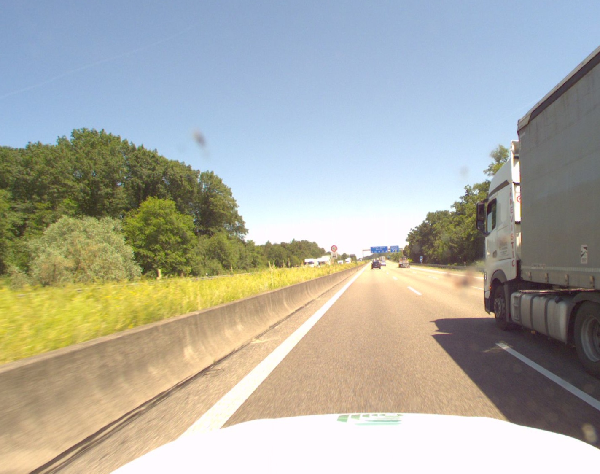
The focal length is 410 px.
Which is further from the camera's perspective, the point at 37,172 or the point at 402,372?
the point at 37,172

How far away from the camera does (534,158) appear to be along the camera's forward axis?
6803mm

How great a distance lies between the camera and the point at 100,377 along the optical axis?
419 centimetres

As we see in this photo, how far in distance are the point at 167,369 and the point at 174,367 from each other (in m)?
0.19

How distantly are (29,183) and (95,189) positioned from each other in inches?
409

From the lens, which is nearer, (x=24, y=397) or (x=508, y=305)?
(x=24, y=397)

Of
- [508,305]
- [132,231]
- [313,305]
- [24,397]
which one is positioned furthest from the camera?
[132,231]

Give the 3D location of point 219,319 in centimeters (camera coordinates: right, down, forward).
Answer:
(-131, 143, 732)

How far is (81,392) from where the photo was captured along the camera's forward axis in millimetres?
3934

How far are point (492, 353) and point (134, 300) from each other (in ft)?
19.2

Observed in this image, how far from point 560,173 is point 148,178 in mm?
87180

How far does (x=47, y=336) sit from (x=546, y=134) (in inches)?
276

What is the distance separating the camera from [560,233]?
5.48 meters

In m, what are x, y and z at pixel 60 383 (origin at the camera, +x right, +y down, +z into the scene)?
(-1.94, 1.23, 3.73)

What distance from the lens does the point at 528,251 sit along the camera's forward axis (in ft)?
22.0

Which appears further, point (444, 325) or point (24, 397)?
point (444, 325)

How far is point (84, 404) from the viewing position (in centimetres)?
386

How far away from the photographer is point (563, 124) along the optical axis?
5.45 m

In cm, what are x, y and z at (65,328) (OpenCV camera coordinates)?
(-231, 93, 455)

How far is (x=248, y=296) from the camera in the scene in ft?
32.8

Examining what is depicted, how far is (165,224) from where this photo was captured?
67.6 m

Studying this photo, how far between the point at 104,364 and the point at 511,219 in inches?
279

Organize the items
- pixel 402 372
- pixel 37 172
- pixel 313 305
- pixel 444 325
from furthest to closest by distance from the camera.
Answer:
pixel 37 172 → pixel 313 305 → pixel 444 325 → pixel 402 372
